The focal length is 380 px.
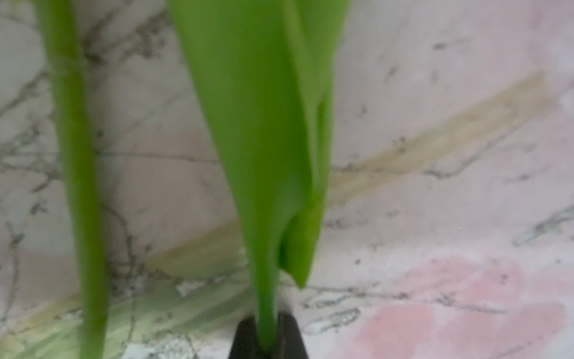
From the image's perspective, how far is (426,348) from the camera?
0.11m

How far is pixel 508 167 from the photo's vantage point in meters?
0.07

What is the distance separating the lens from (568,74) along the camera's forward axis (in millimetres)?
63

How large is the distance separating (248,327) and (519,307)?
6.9 centimetres

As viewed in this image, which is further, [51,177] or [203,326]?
[203,326]

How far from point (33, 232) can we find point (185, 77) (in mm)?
48

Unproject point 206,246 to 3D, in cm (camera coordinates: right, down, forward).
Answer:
(-1.7, 1.3, 8.2)

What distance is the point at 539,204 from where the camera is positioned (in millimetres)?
82

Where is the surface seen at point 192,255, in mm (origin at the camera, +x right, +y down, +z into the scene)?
(-21, 15, 84)

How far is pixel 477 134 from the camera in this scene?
7.0 cm

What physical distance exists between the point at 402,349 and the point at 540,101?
7.4 centimetres

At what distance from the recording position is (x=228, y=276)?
0.09 metres

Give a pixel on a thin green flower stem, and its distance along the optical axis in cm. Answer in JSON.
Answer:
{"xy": [266, 311], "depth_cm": 9.1}

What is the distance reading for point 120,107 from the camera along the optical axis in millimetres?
60

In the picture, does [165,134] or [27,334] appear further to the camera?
[27,334]

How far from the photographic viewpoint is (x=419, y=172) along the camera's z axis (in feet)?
0.24

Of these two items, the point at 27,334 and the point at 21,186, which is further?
the point at 27,334
